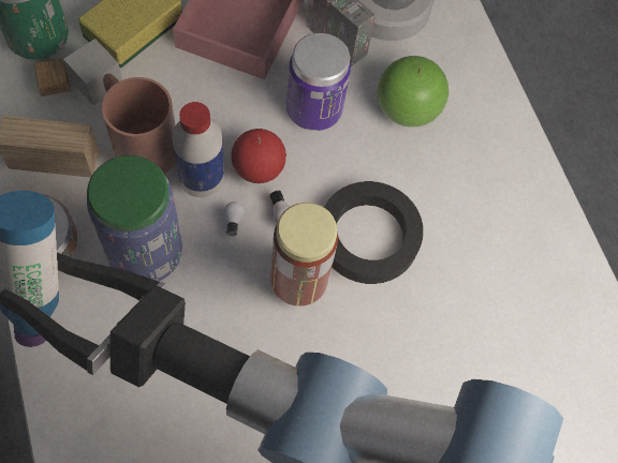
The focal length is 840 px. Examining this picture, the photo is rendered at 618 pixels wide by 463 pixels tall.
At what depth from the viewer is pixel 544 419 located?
1.876 feet

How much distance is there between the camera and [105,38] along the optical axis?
97.3 cm

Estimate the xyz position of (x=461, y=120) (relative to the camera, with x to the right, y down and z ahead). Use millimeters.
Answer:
(181, -131, 999)

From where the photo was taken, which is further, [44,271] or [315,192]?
[315,192]

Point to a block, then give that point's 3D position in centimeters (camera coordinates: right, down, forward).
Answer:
(52,77), at (-29.5, -17.7, 96.4)

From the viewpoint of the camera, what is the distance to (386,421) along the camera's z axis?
0.599 m

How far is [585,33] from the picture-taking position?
1926 millimetres

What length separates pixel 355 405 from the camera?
0.615 m

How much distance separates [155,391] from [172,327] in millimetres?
202

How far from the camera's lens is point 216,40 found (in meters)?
1.019

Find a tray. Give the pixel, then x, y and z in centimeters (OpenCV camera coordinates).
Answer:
(240, 15), at (-8.4, -26.6, 103.6)

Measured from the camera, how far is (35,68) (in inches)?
38.10

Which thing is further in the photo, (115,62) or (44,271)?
(115,62)

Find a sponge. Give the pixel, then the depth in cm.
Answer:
(131, 17), 98.7 cm

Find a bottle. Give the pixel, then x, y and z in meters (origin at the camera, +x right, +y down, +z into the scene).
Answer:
(25, 255), at (-0.225, 0.019, 0.664)

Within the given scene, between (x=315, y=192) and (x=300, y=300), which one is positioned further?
(x=315, y=192)

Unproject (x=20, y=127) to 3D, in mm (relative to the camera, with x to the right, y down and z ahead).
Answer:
(-307, -111, 893)

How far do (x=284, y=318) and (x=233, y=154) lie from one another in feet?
0.613

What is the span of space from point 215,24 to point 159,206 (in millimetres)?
351

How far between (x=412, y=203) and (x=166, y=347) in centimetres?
36.9

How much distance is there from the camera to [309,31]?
1.037 meters
